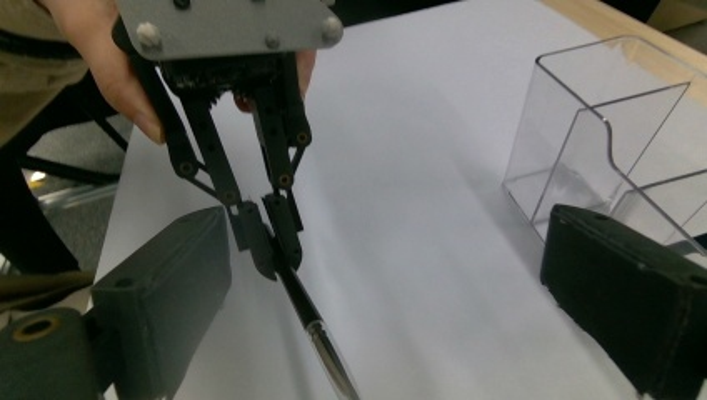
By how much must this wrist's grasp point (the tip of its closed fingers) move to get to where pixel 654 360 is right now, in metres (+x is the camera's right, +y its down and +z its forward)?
(0.044, 0.020, -0.049)

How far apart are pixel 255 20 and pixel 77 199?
1.573m

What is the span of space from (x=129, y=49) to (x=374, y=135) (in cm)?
21.3

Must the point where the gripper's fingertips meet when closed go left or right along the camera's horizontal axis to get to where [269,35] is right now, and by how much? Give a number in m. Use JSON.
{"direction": "left", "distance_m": 0.033}

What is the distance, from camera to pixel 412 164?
0.294 m

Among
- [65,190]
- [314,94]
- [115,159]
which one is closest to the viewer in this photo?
[314,94]

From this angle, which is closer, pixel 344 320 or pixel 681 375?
pixel 681 375

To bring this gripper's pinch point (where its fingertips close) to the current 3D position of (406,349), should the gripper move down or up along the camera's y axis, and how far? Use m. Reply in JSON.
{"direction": "down", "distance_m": 0.075}

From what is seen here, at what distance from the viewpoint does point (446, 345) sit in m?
0.200

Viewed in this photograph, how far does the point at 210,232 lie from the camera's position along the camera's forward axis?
83 millimetres

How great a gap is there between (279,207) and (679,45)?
1.577ft

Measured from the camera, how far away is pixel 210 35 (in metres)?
0.102

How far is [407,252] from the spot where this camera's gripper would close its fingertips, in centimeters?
13.5

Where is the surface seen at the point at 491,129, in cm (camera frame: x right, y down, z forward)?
(11.9, -6.2, 31.0)

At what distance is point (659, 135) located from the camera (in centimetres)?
19.7

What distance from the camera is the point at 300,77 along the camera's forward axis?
17.0cm

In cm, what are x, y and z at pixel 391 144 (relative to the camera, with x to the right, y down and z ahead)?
(3.4, -4.9, 31.3)

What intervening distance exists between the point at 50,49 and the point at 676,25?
2081 mm

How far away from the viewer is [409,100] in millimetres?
350

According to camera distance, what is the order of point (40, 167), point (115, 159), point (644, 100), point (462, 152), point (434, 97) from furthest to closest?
point (115, 159) > point (40, 167) > point (434, 97) > point (462, 152) > point (644, 100)

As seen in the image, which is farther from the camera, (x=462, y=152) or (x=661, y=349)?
(x=462, y=152)

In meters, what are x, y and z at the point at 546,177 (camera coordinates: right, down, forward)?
(0.114, -0.014, 0.212)

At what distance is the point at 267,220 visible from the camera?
0.904 feet

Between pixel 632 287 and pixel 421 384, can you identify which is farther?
pixel 421 384

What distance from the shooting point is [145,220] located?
0.291 meters

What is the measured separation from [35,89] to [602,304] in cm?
28.4

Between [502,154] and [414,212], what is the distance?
92 millimetres
